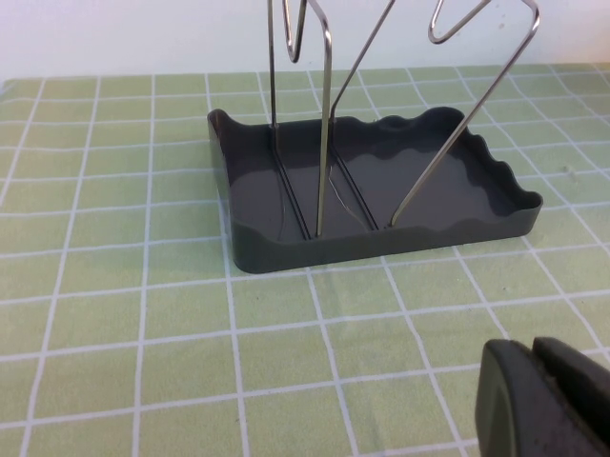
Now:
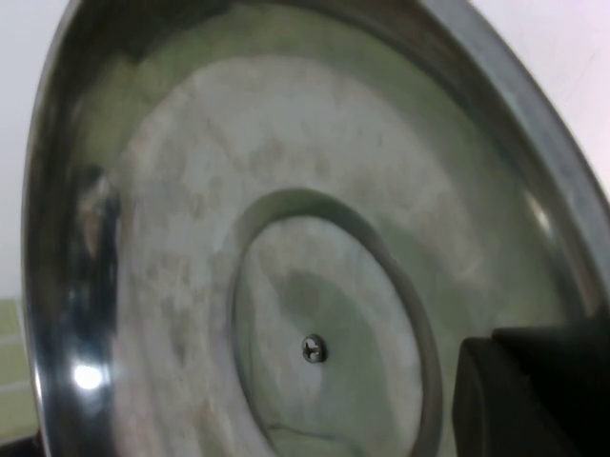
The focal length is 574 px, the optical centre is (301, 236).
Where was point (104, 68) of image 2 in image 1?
out of view
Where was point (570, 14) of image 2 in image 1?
out of view
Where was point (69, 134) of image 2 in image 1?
out of view
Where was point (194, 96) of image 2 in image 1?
out of view
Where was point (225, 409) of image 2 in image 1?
out of view
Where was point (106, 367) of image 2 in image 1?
out of view
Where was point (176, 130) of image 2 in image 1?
out of view
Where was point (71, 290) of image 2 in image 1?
out of view
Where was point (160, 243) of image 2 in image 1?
out of view
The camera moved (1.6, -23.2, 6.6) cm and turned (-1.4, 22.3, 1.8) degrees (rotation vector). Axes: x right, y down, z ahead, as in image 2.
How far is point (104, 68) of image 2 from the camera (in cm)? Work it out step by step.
Same point in image 1: out of view, so can't triangulate
Estimated depth ≈ 18.5 cm
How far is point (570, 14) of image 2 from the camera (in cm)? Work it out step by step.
Same point in image 1: out of view, so can't triangulate
Estimated depth ≈ 44.2 cm
